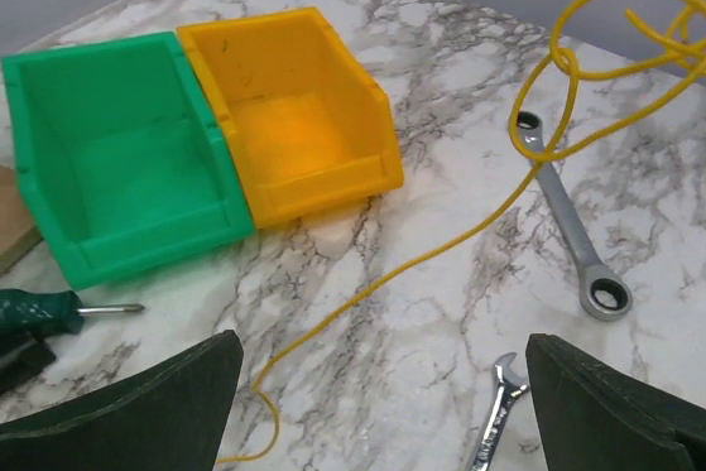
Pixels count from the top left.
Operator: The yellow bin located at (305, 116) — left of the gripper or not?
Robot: Yes.
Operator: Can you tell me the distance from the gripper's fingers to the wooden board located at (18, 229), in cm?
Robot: Approx. 34.5cm.
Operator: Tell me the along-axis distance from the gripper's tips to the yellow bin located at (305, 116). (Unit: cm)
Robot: Approx. 33.4cm.
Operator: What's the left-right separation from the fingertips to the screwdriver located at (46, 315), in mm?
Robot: 218mm left.
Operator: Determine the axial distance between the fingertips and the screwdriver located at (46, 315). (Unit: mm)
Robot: Approx. 100mm.
